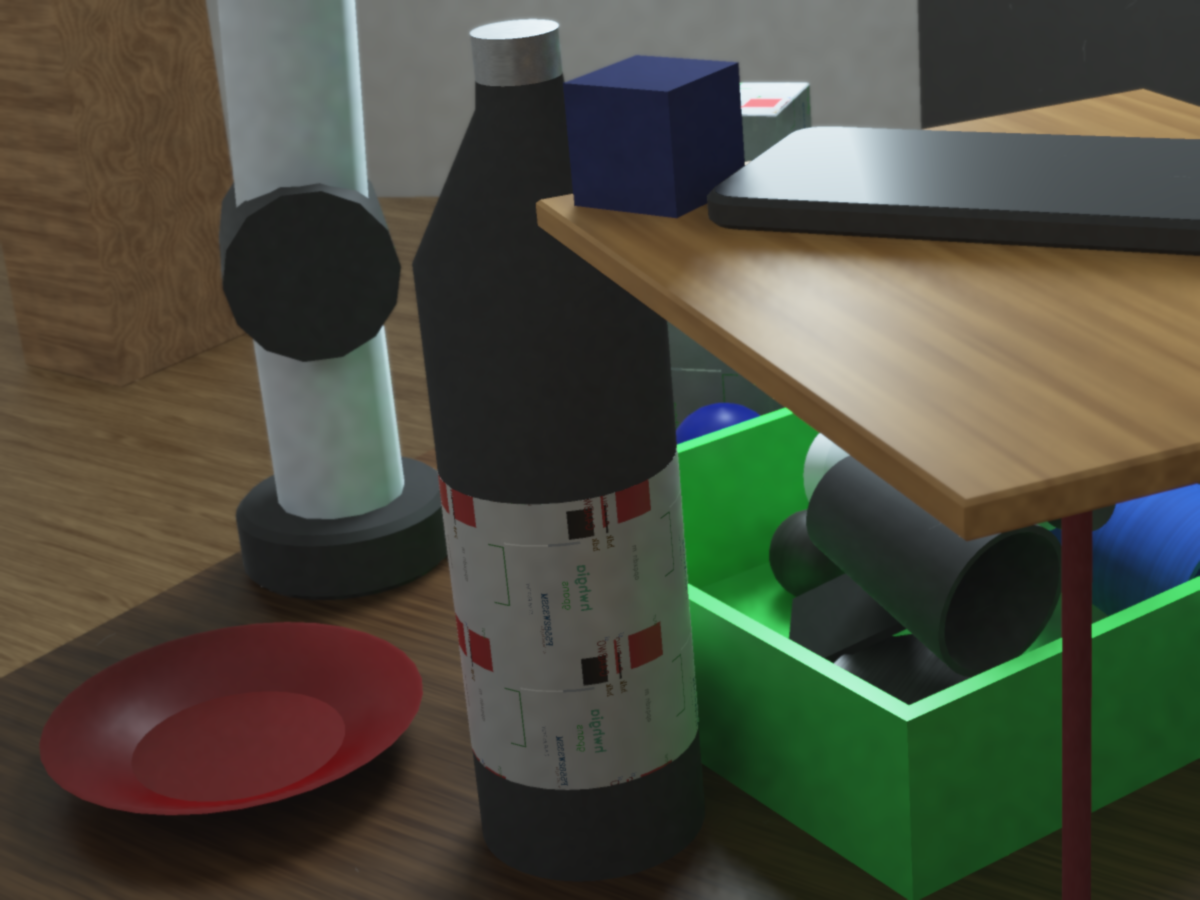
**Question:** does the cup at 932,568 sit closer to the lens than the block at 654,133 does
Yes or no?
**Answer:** No.

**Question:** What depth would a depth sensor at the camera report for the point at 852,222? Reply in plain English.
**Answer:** From where the picture was taken, the point at 852,222 is about 0.501 metres away.

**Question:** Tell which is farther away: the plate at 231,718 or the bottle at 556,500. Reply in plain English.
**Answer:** Depth comparison of the plate at 231,718 and the bottle at 556,500: the farther is the plate.

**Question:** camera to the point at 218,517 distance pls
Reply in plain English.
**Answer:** The camera sees the point at 218,517 at a depth of 2.776 metres.

